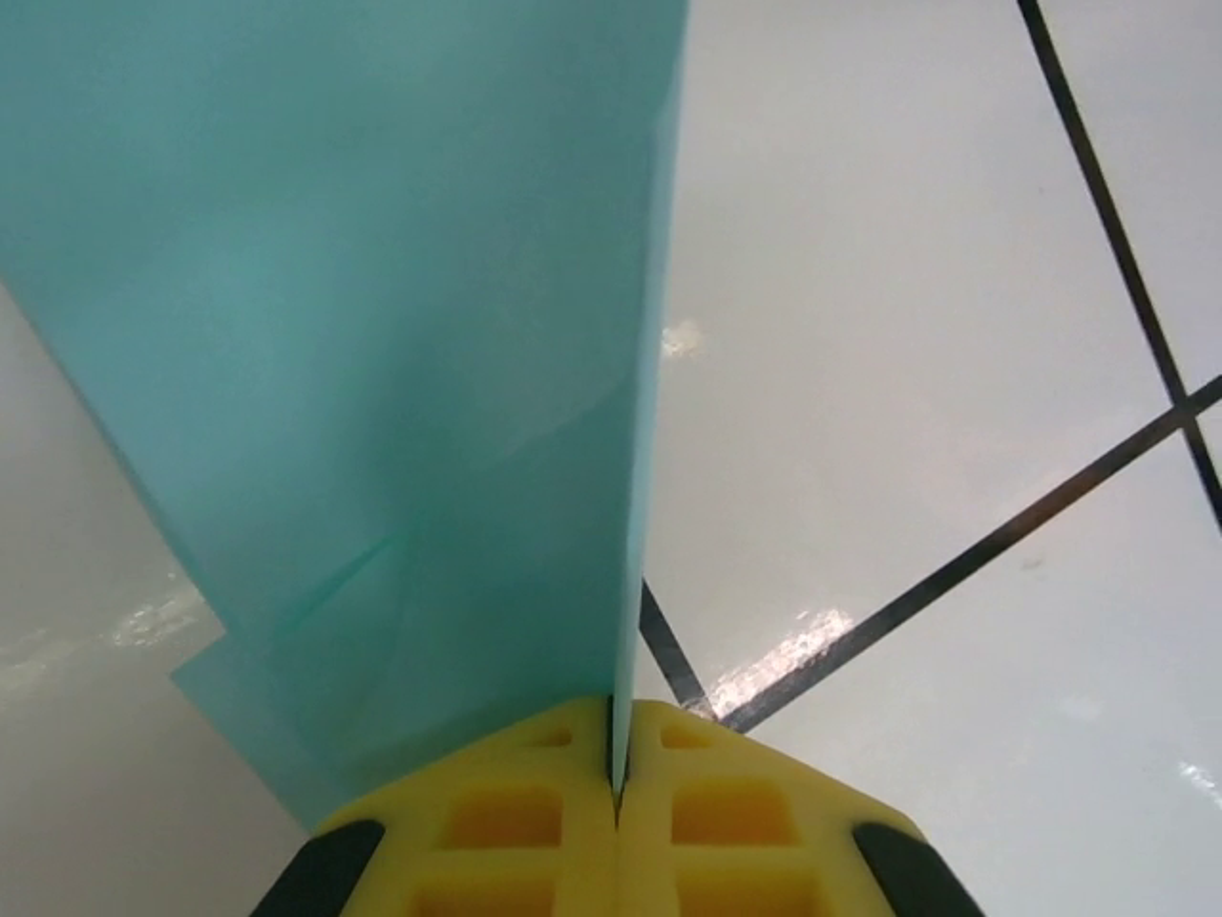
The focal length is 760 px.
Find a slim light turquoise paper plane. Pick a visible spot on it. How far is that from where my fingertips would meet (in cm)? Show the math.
Where the fingertips would meet: at (618, 738), depth ≈ 9.4 cm
Slim light turquoise paper plane: at (333, 249), depth ≈ 9.2 cm
Forward = object depth - fingertip depth = 9.2 - 9.4 = -0.2 cm
Right of the fingertips ≈ -3.5 cm
Down from the fingertips ≈ -6.0 cm
Straight-line distance = √(forward² + right² + down²) = √((-0.2)² + (-3.5)² + (-6.0)²) = 6.9 cm
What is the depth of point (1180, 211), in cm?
12.8
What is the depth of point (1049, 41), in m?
0.120
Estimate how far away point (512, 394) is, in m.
0.099
